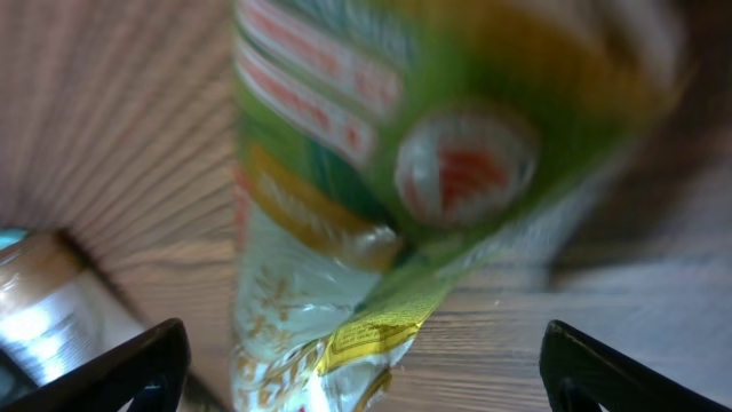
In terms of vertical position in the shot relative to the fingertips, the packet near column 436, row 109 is further up.
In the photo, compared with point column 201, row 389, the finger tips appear higher.
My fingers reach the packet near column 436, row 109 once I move 2 cm right, 6 cm up and 1 cm forward.
